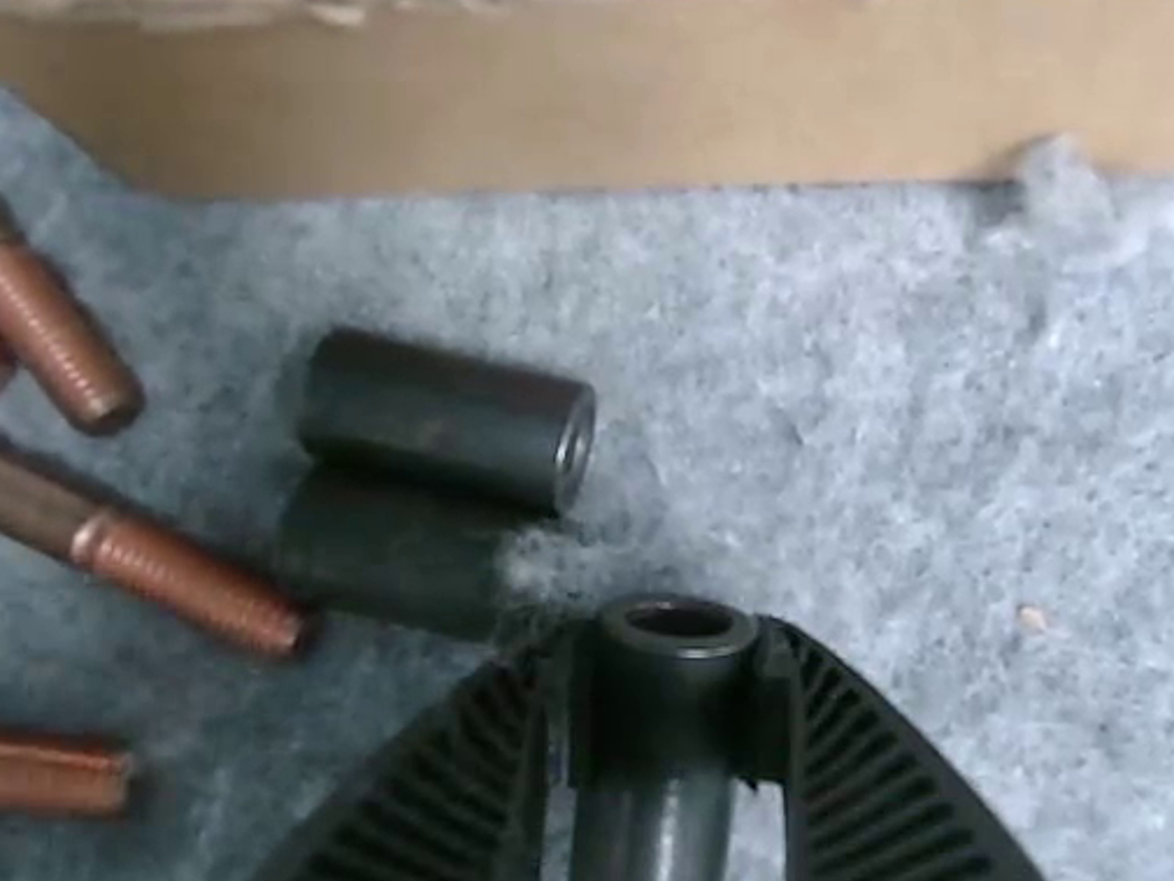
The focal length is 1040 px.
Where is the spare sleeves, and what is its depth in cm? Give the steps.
Position in the image: (447, 419)
Edge pixels: (306, 385), (588, 456)
Size in pixels = sqrt((588 - 306)^2 + (456 - 385)^2) = 291 px
Real size ≈ 3.5 cm
Depth = focal length * real size / size in pixels = 1040 * 3.5 / 291 = 12.5 cm
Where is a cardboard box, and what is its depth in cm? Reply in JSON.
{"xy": [654, 82], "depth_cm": 12.1}
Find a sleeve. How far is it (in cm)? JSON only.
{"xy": [659, 789], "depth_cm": 11.1}
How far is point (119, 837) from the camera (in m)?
0.13
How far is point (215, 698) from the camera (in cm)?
13.4
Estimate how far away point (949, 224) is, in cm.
14.9
